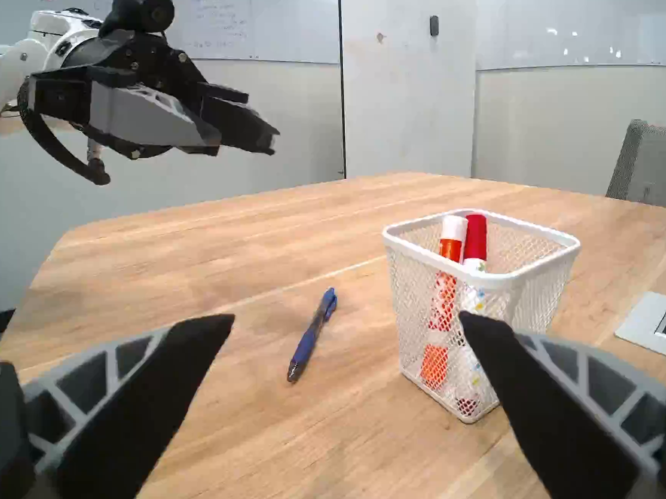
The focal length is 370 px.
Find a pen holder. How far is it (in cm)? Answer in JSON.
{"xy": [518, 289], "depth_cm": 17.8}
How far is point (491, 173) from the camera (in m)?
2.87
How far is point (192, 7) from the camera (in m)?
1.74
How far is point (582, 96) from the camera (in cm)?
224.2
